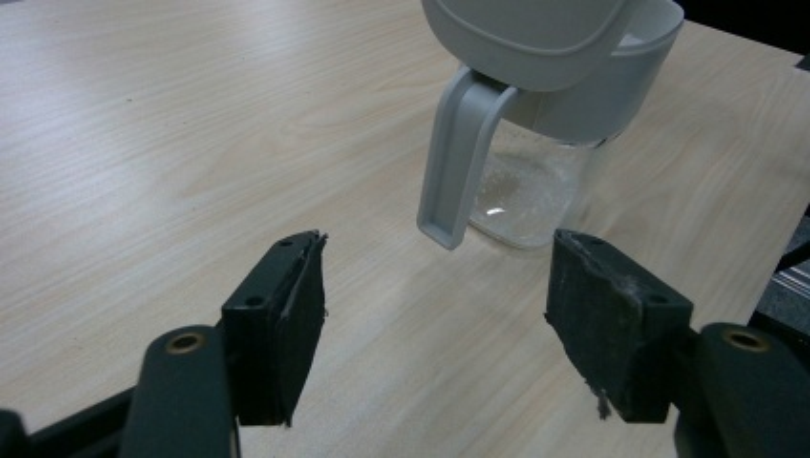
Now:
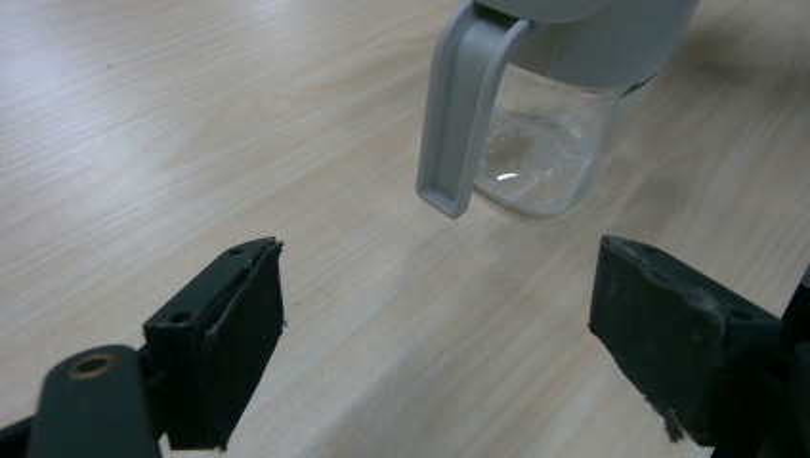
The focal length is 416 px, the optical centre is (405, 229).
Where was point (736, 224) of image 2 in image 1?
[699, 259]
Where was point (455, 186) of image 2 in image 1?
[452, 221]
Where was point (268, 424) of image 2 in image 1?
[281, 434]
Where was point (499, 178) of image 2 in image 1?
[489, 212]
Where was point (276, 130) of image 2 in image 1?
[285, 164]
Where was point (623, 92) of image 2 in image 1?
[597, 144]
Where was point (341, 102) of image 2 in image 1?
[345, 139]
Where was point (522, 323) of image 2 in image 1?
[510, 345]
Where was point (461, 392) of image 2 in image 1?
[455, 406]
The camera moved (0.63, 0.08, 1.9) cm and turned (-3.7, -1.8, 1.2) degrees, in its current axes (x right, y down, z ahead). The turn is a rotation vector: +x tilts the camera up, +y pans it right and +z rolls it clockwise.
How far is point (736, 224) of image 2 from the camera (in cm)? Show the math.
In image 1: (699, 259)
Lens distortion: small
Corrected for the turn = (699, 259) rotated by (3.7, 1.8, -1.2) degrees = (719, 226)
Parallax in x = 719 - 736 = -17 px
Pixels from centre = 719 - 405 = 314 px
Depth = (focal length · move right - pixels from centre · move ahead) / parallax = (416 · 0.63 - 314 · 1.9) / (-17) = (262.08 - 596.6) / (-17) = -334.52 / (-17) = 19.7 cm
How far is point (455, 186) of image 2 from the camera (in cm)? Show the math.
In image 1: (452, 221)
Lens distortion: small
Corrected for the turn = (452, 221) rotated by (3.7, 1.8, -1.2) degrees = (465, 193)
Parallax in x = 465 - 455 = 10 px
Pixels from centre = 465 - 405 = 60 px
Depth = (focal length · move right - pixels from centre · move ahead) / parallax = (416 · 0.63 - 60 · 1.9) / 10 = (262.08 - 114) / 10 = 148.08 / 10 = 14.8 cm
